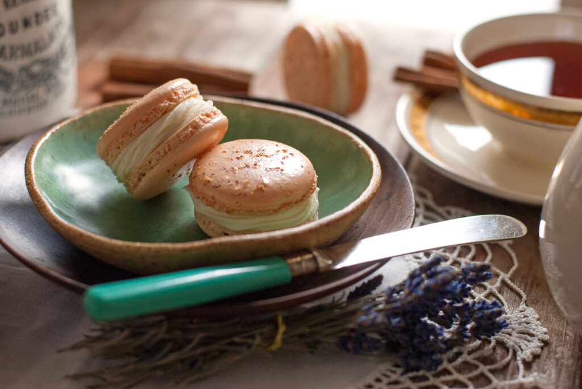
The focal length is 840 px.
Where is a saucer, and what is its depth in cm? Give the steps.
Position in the image: (467, 149)
Edges: (397, 103), (543, 200)
Size in pixels = sqrt((543 - 397)**2 + (200 - 103)**2) = 175 px
Real size ~ 8.6 cm
Depth = focal length * real size / size in pixels = 840 * 8.6 / 175 = 41.3 cm
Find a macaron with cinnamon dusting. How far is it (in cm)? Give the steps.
Position in the image: (253, 188)
Edges: (188, 191), (316, 184)
Size in pixels = sqrt((316 - 188)**2 + (191 - 184)**2) = 128 px
Real size ~ 4.8 cm
Depth = focal length * real size / size in pixels = 840 * 4.8 / 128 = 31.5 cm
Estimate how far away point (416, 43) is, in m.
0.592
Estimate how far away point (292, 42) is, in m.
0.473
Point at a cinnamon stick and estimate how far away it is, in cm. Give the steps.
Position in the image: (176, 71)
Edges: (109, 66), (249, 80)
Size in pixels = sqrt((249 - 109)**2 + (80 - 66)**2) = 141 px
Real size ~ 8.0 cm
Depth = focal length * real size / size in pixels = 840 * 8.0 / 141 = 47.7 cm
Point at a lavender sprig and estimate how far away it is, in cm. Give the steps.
Position in the image: (337, 322)
Edges: (75, 375), (498, 305)
Size in pixels = sqrt((498 - 75)**2 + (375 - 305)**2) = 429 px
Real size ~ 14.8 cm
Depth = focal length * real size / size in pixels = 840 * 14.8 / 429 = 29.0 cm
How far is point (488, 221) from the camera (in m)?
0.317
